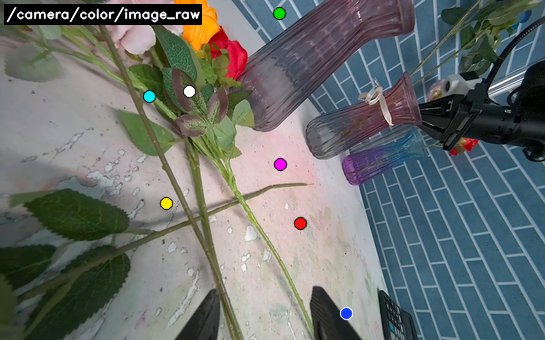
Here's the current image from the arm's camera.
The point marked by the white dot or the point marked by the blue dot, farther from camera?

The point marked by the blue dot.

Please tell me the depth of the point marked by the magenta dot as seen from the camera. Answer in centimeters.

I'd estimate 34.3 cm.

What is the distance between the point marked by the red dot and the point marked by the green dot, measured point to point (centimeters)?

About 45.8 cm apart.

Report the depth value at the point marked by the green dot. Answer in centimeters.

Somewhere near 44.9 cm.

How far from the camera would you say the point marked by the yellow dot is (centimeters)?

16.9 cm from the camera.

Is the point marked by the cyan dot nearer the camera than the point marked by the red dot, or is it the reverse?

The point marked by the cyan dot is the nearer one.

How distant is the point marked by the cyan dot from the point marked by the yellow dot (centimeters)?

~8.4 cm

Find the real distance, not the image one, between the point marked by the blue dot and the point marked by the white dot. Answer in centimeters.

41.7 cm or so.

